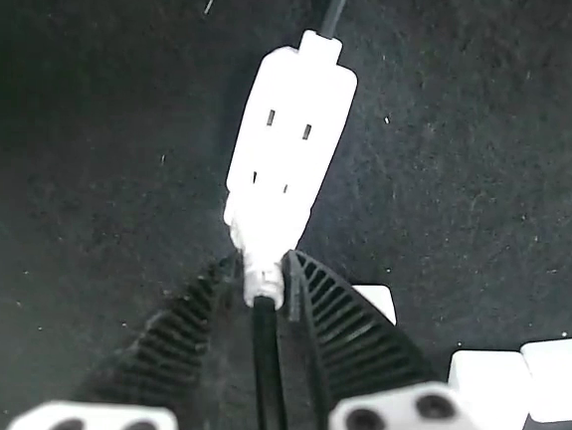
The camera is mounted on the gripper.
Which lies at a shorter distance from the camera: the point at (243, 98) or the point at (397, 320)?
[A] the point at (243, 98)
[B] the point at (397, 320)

[A]

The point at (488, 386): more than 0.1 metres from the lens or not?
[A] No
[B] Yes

[B]

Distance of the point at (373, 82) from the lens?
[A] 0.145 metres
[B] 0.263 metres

[A]

